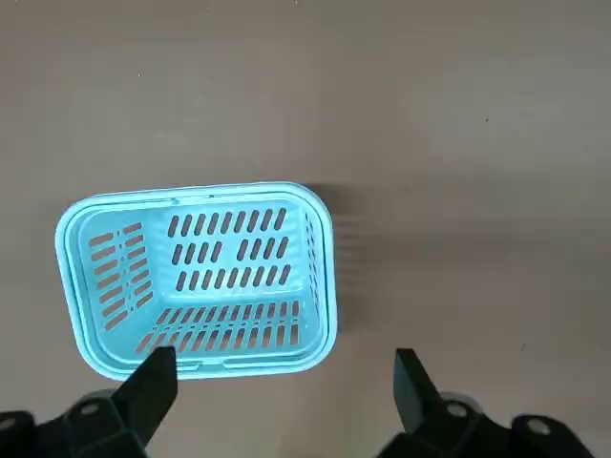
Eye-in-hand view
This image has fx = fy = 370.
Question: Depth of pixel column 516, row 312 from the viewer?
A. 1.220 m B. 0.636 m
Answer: B. 0.636 m

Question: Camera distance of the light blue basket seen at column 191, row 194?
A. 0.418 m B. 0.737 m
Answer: A. 0.418 m

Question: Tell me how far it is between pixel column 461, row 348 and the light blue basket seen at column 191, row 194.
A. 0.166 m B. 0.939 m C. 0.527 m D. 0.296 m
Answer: C. 0.527 m

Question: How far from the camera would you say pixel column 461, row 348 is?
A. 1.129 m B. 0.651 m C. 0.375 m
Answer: B. 0.651 m

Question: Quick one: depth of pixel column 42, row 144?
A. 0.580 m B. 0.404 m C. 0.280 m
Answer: A. 0.580 m

